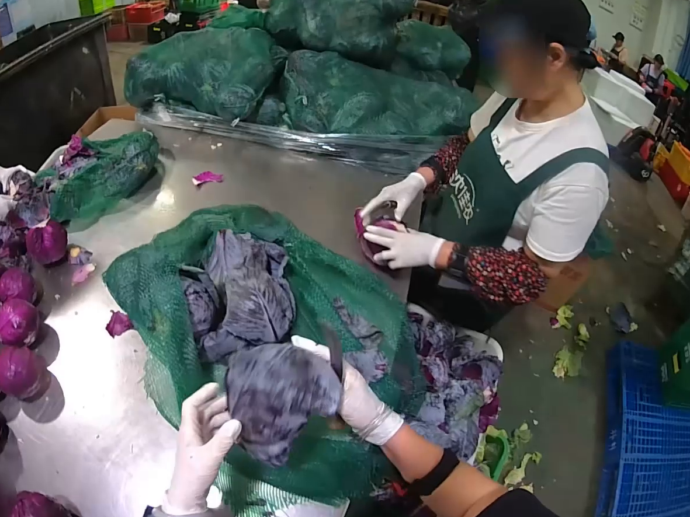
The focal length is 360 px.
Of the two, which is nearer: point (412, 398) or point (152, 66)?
point (412, 398)

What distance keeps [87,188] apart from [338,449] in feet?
3.103

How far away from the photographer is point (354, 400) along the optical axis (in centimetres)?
40.1

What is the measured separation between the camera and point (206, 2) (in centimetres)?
400.1

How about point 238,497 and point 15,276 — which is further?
point 15,276

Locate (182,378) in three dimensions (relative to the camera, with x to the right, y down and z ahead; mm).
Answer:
(-254, 203, 521)

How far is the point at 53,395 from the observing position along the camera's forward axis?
50.8cm

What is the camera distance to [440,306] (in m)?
1.049

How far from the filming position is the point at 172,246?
25.22 inches

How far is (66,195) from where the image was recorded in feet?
2.531

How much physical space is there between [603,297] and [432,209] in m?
1.777

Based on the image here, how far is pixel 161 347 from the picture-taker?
21.05 inches

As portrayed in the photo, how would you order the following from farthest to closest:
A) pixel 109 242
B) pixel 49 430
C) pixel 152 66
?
1. pixel 152 66
2. pixel 109 242
3. pixel 49 430

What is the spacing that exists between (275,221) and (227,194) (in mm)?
262

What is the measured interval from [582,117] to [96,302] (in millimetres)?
1114

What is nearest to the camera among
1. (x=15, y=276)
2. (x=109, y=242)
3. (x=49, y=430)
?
(x=49, y=430)

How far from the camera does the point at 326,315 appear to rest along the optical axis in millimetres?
747

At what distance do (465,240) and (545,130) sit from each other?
0.302 m

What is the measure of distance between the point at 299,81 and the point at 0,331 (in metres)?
1.159

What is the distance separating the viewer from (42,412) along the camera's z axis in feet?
1.565

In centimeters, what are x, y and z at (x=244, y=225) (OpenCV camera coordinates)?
(-22.8, -7.4, 79.5)

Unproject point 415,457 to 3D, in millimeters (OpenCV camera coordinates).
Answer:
(97, 245, 390)

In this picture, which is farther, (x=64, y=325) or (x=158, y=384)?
(x=64, y=325)
